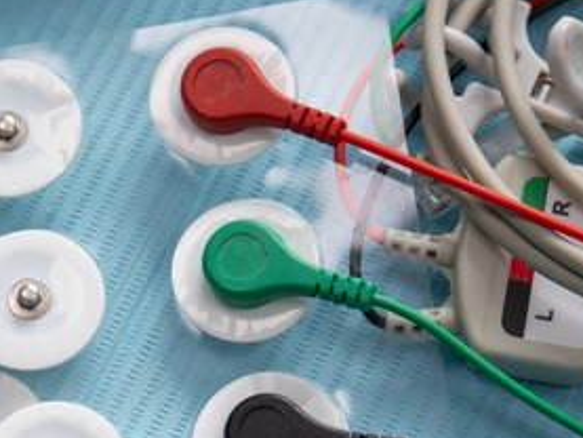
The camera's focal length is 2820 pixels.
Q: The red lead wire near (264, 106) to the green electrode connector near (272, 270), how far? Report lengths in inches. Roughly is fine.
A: I'd say 1 inch.
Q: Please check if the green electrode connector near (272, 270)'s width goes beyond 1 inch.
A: No.
